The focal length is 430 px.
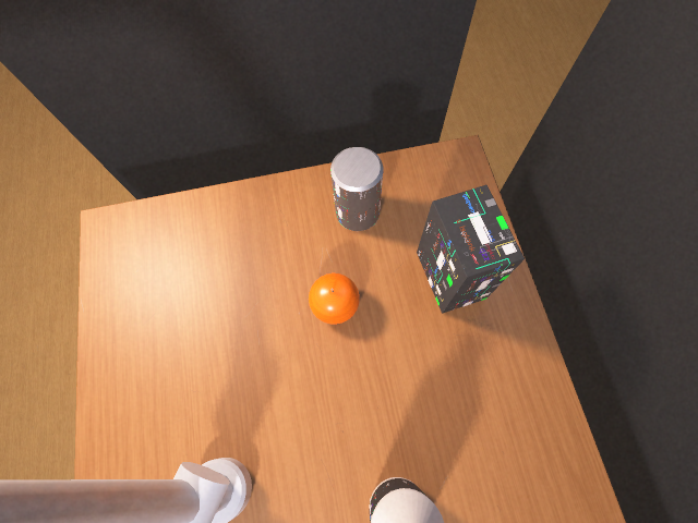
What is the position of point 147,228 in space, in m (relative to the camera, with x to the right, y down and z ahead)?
(-0.304, -0.050, 0.654)

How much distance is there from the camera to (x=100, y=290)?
621 mm

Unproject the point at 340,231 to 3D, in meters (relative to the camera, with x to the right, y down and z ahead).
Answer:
(-0.012, -0.044, 0.643)

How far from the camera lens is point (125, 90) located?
654 mm

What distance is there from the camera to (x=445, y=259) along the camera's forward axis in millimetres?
504

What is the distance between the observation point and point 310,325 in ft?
1.948

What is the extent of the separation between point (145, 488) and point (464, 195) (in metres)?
0.412

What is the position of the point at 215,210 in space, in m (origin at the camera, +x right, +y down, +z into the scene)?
(-0.204, -0.077, 0.662)

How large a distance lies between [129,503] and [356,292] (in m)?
0.325

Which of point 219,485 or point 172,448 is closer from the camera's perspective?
point 219,485

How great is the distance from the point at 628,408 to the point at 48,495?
0.708m

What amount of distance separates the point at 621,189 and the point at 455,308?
26.3 centimetres

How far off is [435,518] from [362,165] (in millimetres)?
387

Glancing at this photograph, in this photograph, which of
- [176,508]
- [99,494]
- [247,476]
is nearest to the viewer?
[99,494]

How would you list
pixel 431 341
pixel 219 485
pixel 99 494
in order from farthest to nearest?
pixel 431 341
pixel 219 485
pixel 99 494

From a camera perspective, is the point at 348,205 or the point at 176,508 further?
the point at 348,205

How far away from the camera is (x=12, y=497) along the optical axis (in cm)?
24.6

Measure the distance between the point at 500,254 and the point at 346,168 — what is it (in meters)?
0.212

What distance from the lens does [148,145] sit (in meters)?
0.772

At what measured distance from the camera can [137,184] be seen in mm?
869

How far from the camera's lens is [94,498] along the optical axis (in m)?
0.297

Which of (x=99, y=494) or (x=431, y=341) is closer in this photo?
(x=99, y=494)

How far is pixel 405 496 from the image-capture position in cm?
40.1
